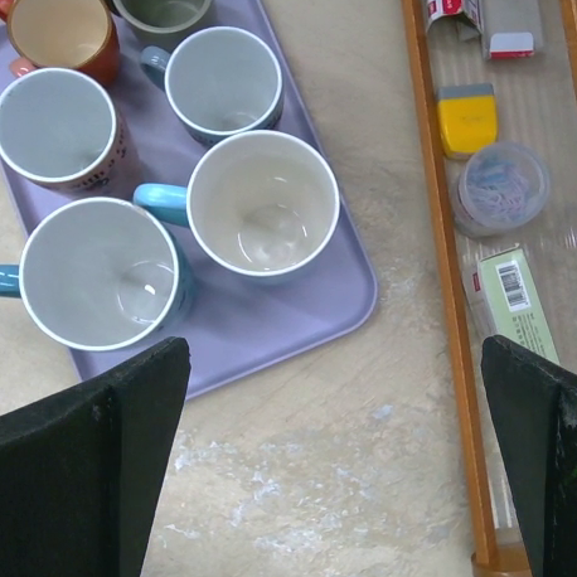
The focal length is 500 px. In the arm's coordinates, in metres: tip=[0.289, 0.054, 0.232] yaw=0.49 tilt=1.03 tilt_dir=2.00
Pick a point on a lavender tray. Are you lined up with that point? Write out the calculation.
Lavender tray: at (245, 326)
Where the gripper would land if lowered straight down: (312, 354)
Error right in the image ≈ -0.049 m
Error up in the image ≈ 0.021 m
Image right, in the arm's axes = (cos(yaw), sin(yaw)) = (cos(0.49), sin(0.49)) = (0.882, 0.471)
Image up, in the arm's axes = (-sin(yaw), cos(yaw)) = (-0.471, 0.882)
Move = error right * image right + error up * image up = -0.049 * (0.882, 0.471) + 0.021 * (-0.471, 0.882) = (-0.053, -0.005) m
Goal = tip + move = (0.289, 0.054) + (-0.053, -0.005) = (0.236, 0.049) m
Length of the move = sqrt((-0.053)^2 + (-0.005)^2) = 0.053 m
Lined up (within 0.02 m)? 0.053 >= 0.02, so no
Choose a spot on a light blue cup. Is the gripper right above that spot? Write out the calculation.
Light blue cup: at (219, 78)
Where the gripper would land if lowered straight down: (312, 354)
Error right in the image ≈ -0.062 m
Error up in the image ≈ 0.178 m
Image right, in the arm's axes = (cos(yaw), sin(yaw)) = (cos(0.49), sin(0.49)) = (0.882, 0.471)
Image up, in the arm's axes = (-sin(yaw), cos(yaw)) = (-0.471, 0.882)
Move = error right * image right + error up * image up = -0.062 * (0.882, 0.471) + 0.178 * (-0.471, 0.882) = (-0.139, 0.128) m
Goal = tip + move = (0.289, 0.054) + (-0.139, 0.128) = (0.150, 0.182) m
Length of the move = sqrt((-0.139)^2 + 0.128^2) = 0.189 m
Lined up (within 0.02 m)? 0.189 >= 0.02, so no
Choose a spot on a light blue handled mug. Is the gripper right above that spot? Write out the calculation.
Light blue handled mug: at (101, 279)
Where the gripper would land if lowered straight down: (312, 354)
Error right in the image ≈ -0.137 m
Error up in the image ≈ 0.048 m
Image right, in the arm's axes = (cos(yaw), sin(yaw)) = (cos(0.49), sin(0.49)) = (0.882, 0.471)
Image up, in the arm's axes = (-sin(yaw), cos(yaw)) = (-0.471, 0.882)
Move = error right * image right + error up * image up = -0.137 * (0.882, 0.471) + 0.048 * (-0.471, 0.882) = (-0.143, -0.022) m
Goal = tip + move = (0.289, 0.054) + (-0.143, -0.022) = (0.146, 0.032) m
Length of the move = sqrt((-0.143)^2 + (-0.022)^2) = 0.145 m
Lined up (within 0.02 m)? 0.145 >= 0.02, so no
